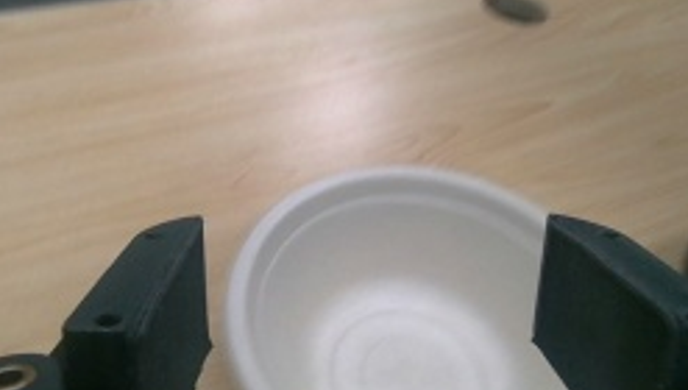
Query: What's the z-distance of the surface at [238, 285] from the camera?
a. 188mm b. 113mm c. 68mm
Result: a. 188mm
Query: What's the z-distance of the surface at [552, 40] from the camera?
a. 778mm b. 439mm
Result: b. 439mm
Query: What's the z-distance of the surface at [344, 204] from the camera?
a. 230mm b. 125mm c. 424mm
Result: a. 230mm
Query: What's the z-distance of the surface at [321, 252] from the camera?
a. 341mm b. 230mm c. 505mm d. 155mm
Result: b. 230mm
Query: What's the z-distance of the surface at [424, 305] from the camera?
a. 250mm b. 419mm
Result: a. 250mm
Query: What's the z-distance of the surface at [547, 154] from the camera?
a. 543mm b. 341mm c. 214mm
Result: b. 341mm
